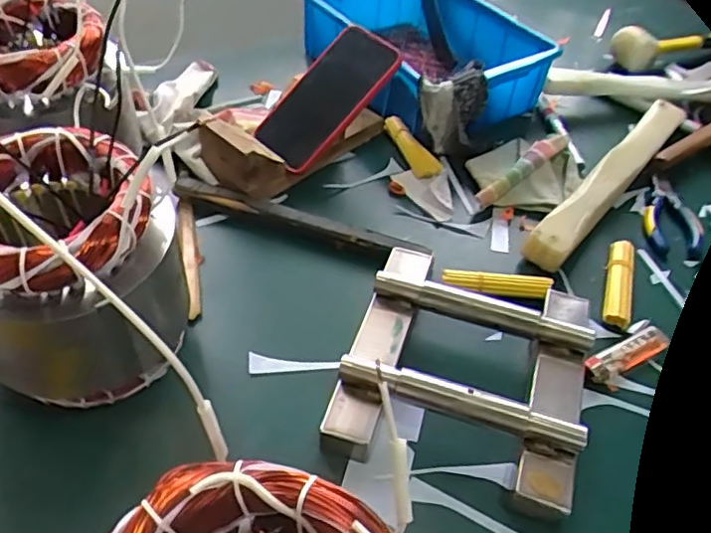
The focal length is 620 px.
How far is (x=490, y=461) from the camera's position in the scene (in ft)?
1.497

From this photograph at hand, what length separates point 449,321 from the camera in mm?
530

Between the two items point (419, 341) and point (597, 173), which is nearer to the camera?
point (419, 341)

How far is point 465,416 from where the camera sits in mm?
446

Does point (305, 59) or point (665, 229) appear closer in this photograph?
point (665, 229)

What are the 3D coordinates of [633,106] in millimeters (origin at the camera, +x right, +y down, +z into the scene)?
(365, -209, 818)

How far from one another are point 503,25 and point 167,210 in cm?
59.2

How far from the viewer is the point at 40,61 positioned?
19.99 inches

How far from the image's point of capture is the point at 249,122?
691mm

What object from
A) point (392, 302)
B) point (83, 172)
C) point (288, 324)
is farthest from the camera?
point (288, 324)

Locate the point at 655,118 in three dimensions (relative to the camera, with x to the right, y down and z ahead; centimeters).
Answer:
(35.5, -17.5, 73.8)

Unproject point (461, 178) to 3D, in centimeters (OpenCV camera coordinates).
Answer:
(11.8, -9.8, 69.4)

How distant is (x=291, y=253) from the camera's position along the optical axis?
603 millimetres

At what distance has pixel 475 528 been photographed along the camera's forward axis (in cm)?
42.0

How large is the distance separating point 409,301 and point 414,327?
28mm

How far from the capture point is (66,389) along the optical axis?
1.432 feet

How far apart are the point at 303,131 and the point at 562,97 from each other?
1.156 feet

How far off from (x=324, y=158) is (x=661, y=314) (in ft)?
1.231

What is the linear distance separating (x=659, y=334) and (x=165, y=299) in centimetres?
41.6

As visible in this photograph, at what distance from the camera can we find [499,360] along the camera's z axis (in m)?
0.546

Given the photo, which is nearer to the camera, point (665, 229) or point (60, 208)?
point (60, 208)

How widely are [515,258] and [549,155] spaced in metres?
0.149

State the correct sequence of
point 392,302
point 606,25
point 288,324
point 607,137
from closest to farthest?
1. point 392,302
2. point 288,324
3. point 607,137
4. point 606,25
